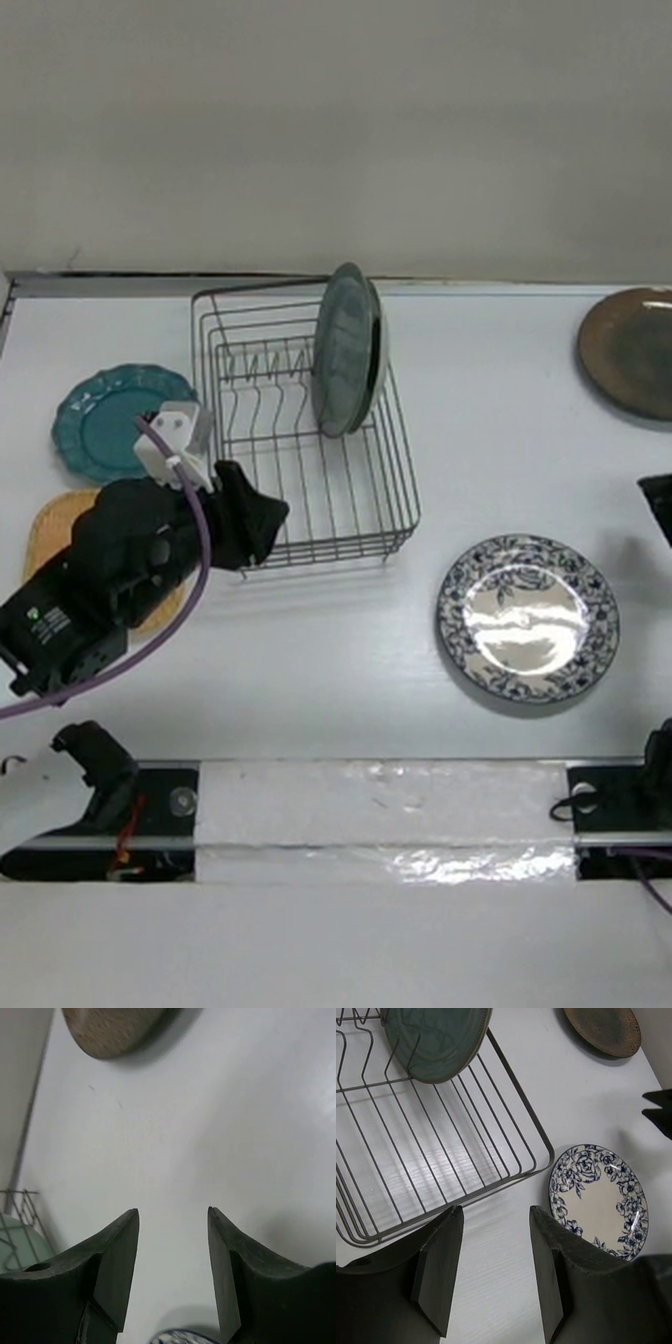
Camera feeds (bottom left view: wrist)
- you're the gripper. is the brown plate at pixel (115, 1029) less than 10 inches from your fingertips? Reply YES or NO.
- YES
